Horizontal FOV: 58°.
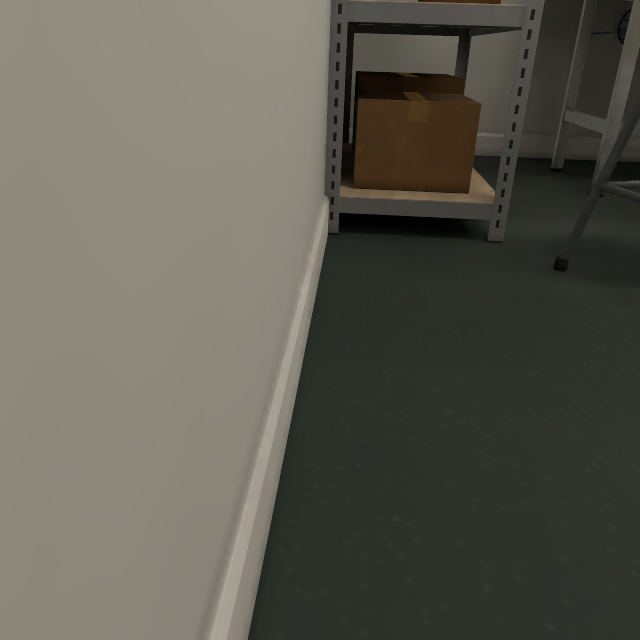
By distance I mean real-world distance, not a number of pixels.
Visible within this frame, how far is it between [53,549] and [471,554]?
46.3 cm

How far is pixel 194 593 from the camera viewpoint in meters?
0.330

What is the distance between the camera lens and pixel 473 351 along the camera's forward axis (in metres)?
0.908

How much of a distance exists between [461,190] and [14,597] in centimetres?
145.5

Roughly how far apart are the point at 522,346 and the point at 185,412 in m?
0.752

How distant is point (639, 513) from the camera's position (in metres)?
0.595

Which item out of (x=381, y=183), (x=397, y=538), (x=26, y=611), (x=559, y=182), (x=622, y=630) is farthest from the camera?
(x=559, y=182)

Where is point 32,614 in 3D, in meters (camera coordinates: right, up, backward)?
(-0.077, -0.079, -0.153)

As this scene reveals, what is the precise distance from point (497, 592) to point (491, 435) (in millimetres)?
235

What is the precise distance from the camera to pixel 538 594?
1.645 ft

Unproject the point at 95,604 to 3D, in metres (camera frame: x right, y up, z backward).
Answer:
(-0.076, -0.096, -0.193)

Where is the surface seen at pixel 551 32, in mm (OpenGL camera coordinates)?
(992, 1232, -2451)

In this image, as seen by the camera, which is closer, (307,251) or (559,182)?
(307,251)

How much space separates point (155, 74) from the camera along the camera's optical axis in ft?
0.723

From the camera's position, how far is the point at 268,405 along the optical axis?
576 mm

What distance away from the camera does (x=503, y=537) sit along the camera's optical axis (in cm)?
55.9

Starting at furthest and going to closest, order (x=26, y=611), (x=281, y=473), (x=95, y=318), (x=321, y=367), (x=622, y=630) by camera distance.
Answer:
(x=321, y=367)
(x=281, y=473)
(x=622, y=630)
(x=95, y=318)
(x=26, y=611)

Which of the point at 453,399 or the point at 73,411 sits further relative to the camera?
the point at 453,399

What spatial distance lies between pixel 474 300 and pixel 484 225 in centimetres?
55.5

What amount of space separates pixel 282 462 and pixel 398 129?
3.363ft

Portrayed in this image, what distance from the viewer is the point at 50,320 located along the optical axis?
0.503ft

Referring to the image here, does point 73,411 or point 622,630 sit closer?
point 73,411

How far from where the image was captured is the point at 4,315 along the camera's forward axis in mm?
133
